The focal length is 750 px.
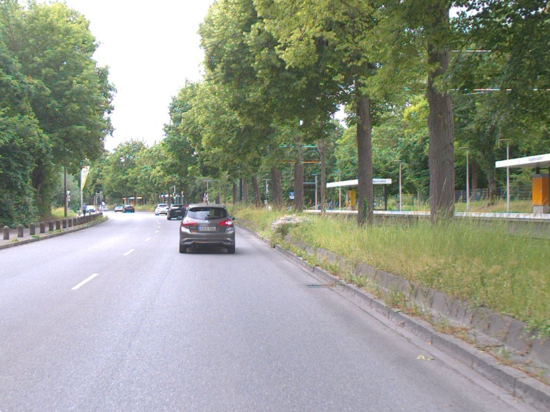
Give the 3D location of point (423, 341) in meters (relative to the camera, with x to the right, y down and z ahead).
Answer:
(1.70, 1.49, 8.77)

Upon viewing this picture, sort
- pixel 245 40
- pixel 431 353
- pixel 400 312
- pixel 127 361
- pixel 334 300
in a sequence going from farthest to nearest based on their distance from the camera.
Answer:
1. pixel 245 40
2. pixel 334 300
3. pixel 400 312
4. pixel 431 353
5. pixel 127 361

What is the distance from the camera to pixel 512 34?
475 inches

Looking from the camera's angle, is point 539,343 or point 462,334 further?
point 462,334

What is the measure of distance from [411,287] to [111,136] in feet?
165

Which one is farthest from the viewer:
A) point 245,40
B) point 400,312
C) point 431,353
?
point 245,40

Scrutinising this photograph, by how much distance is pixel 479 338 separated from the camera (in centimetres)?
788

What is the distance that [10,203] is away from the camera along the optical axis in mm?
43400

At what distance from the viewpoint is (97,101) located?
52763mm

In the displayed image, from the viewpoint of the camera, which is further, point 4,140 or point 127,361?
point 4,140

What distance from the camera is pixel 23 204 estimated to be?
45533mm

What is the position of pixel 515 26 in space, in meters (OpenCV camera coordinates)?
(3.61, -2.58, 11.58)

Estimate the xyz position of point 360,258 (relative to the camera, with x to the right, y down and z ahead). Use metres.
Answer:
(1.70, 1.01, 15.21)

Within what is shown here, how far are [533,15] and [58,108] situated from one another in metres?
44.1

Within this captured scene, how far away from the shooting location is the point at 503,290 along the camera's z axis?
8.35m

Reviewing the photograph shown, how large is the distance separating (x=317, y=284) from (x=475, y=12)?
5722 mm

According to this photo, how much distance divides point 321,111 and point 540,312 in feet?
57.7

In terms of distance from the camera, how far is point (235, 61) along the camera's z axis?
851 inches

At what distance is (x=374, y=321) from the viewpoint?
10.3m

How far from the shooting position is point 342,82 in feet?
78.0

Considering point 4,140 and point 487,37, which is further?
point 4,140

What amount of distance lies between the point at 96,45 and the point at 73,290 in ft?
163

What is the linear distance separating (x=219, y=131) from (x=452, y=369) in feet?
111
